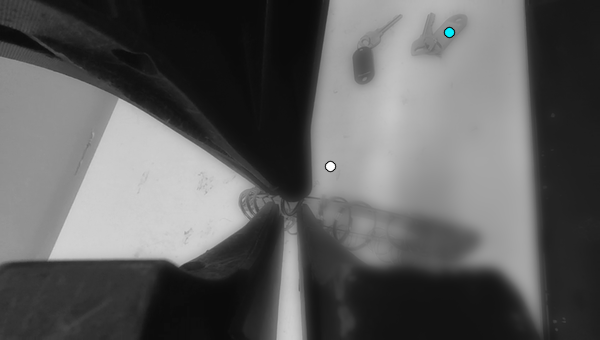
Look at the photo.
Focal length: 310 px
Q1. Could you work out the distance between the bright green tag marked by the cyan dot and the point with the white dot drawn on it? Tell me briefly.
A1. Best guess: 173 mm.

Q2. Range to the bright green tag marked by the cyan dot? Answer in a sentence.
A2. It's 292 mm away.

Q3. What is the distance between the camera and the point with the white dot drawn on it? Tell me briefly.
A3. 312 mm.

